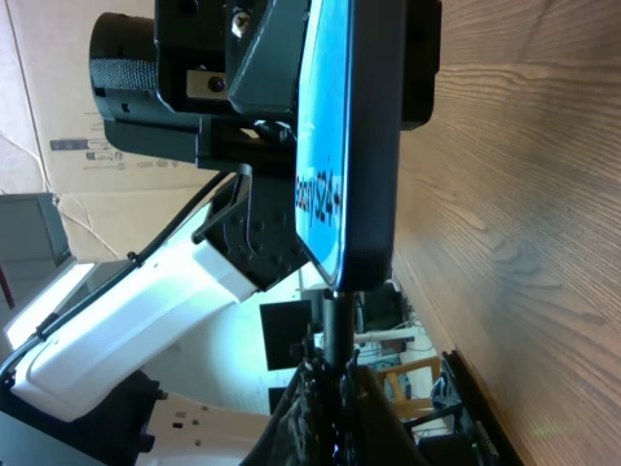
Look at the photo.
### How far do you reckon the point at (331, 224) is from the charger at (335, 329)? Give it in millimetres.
37

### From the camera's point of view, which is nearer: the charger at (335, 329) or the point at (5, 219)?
charger at (335, 329)

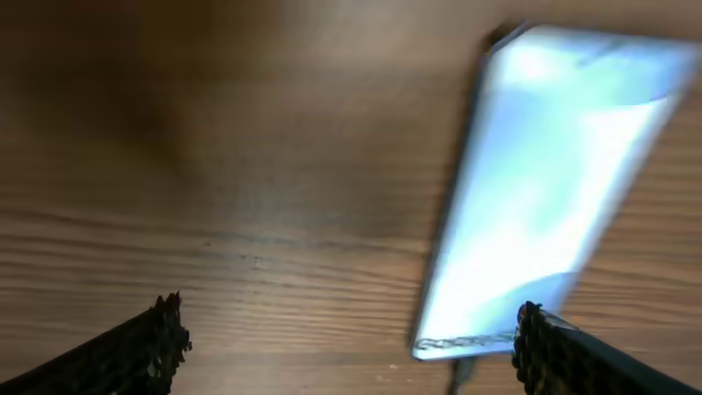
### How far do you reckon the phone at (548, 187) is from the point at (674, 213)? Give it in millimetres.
88

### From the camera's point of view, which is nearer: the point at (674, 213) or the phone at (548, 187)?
phone at (548, 187)

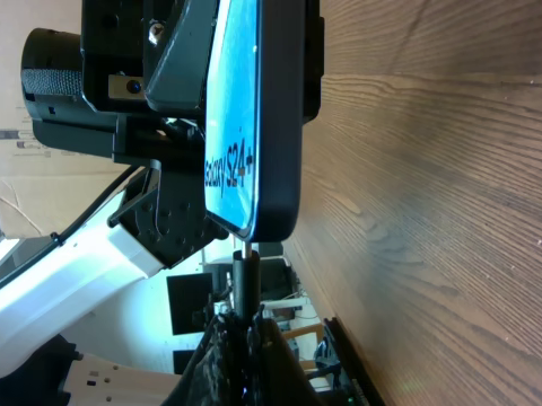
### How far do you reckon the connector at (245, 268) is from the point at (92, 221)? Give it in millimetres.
218

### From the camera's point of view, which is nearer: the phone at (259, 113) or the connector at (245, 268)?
phone

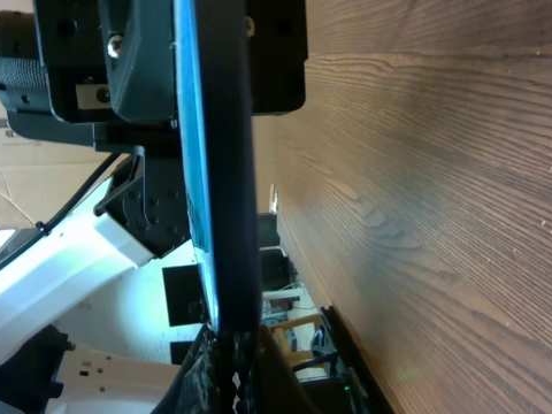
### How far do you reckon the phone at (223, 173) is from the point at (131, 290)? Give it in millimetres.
3366

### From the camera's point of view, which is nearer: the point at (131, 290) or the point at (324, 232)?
point at (324, 232)

